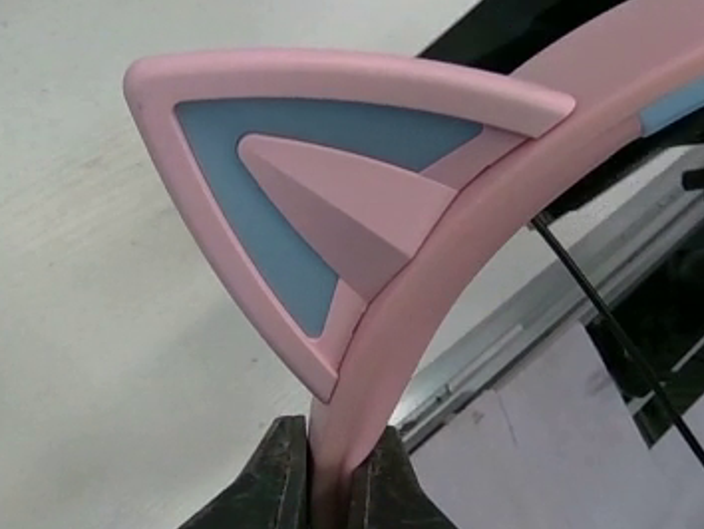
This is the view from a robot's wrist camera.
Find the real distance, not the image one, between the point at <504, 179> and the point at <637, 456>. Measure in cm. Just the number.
53.3
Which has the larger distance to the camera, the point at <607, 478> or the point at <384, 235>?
point at <607, 478>
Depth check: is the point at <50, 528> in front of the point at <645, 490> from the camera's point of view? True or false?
true
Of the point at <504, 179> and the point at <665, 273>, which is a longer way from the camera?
point at <665, 273>
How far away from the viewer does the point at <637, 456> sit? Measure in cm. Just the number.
56.6
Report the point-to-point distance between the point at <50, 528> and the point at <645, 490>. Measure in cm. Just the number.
41.5
